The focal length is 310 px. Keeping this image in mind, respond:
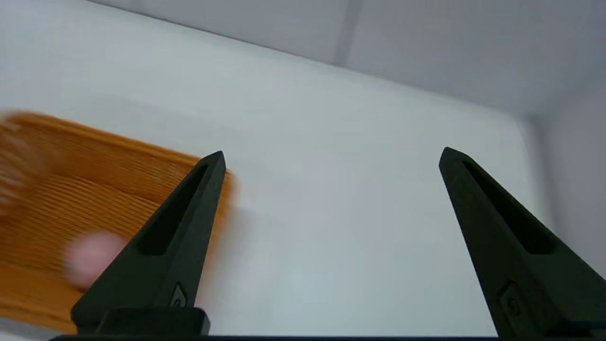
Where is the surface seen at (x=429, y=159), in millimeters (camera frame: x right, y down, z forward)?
(209, -19, 506)

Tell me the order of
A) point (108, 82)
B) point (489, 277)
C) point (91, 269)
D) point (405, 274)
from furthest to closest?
point (108, 82), point (405, 274), point (91, 269), point (489, 277)

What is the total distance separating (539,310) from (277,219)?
1.215 feet

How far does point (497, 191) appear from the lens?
9.7 cm

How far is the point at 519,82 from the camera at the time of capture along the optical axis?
20.38 inches

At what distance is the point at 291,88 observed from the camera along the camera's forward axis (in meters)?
0.564

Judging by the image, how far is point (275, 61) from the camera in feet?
1.969

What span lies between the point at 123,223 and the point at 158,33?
0.414 m

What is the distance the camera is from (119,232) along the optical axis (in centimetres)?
39.0

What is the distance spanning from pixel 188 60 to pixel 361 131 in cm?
35.4

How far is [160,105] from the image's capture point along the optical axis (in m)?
0.516

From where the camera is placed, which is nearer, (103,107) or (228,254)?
(228,254)

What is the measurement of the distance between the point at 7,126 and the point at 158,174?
174mm

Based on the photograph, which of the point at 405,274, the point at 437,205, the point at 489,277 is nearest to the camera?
the point at 489,277

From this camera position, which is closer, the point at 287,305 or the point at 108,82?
the point at 287,305

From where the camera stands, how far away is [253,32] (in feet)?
1.947

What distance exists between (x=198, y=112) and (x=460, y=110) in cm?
47.7

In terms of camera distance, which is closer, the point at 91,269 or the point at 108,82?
the point at 91,269

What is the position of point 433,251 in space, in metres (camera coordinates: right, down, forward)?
(0.180, 0.112, 0.423)

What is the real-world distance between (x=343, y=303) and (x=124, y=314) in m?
0.355

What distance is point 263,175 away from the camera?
18.23 inches

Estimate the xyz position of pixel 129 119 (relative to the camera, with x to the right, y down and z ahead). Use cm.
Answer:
(-28.5, -8.4, 49.7)

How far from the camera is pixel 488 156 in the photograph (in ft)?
1.710
